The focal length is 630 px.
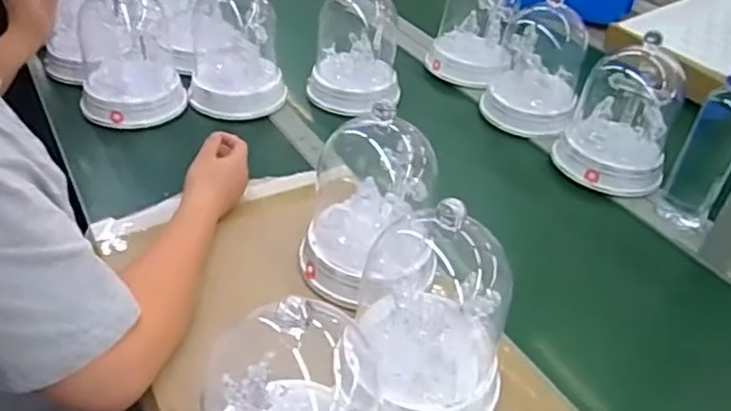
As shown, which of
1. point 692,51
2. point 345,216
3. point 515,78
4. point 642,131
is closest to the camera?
point 345,216

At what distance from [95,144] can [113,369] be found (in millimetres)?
458

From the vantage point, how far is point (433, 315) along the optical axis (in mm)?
528

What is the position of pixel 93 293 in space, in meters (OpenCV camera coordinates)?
(-0.219, 0.071, 0.504)

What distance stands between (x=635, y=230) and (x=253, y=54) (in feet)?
2.020

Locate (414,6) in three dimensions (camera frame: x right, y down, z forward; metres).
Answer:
(0.176, -0.712, 2.233)

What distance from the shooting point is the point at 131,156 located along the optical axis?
2.875 feet

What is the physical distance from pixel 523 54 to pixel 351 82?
0.276 m

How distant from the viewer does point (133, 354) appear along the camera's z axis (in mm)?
540

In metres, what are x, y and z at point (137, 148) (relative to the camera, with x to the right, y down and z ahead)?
(-0.329, -0.083, 0.897)

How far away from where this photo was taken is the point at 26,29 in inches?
37.00

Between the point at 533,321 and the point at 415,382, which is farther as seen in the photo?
the point at 533,321

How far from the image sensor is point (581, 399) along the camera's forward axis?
107.0cm

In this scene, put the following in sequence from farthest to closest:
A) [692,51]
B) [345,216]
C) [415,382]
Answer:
[692,51] → [345,216] → [415,382]

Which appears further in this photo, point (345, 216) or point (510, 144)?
point (510, 144)

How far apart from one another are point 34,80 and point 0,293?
638mm

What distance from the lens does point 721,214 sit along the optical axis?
0.769m

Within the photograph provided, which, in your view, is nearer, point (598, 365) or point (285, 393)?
point (285, 393)

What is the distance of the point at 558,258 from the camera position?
1025mm

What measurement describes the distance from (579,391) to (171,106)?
2.655 ft

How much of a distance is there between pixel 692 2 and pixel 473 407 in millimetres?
1082

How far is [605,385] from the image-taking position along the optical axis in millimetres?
1044

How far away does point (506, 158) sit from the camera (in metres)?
1.053
